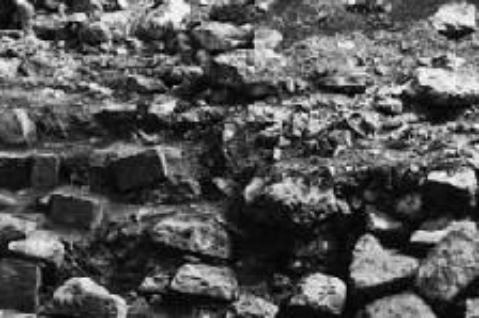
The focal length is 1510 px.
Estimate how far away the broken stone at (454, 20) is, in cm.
551.2
